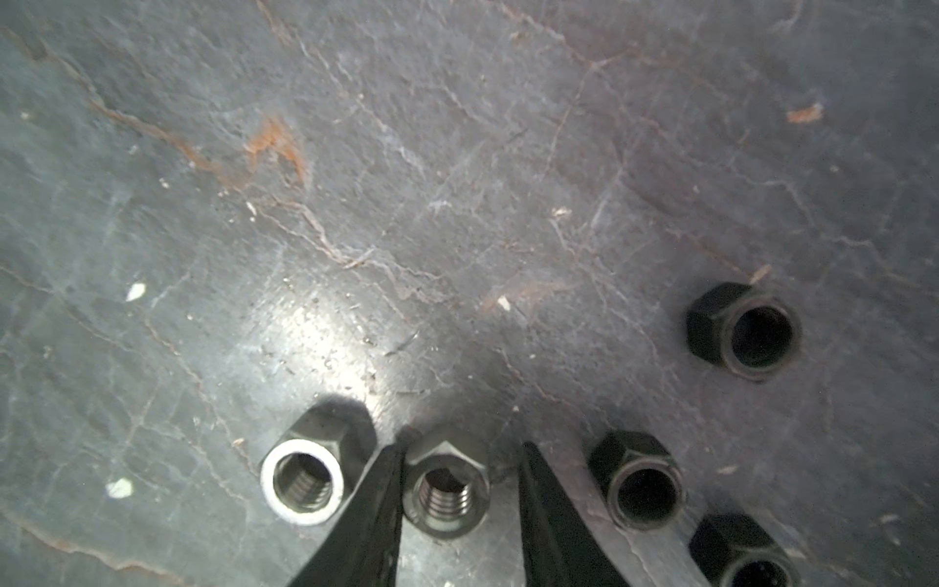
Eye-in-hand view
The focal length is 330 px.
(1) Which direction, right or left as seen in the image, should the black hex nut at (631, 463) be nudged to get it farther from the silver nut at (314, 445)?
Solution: Right.
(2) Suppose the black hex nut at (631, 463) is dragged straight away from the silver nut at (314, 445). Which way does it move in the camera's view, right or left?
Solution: Right.
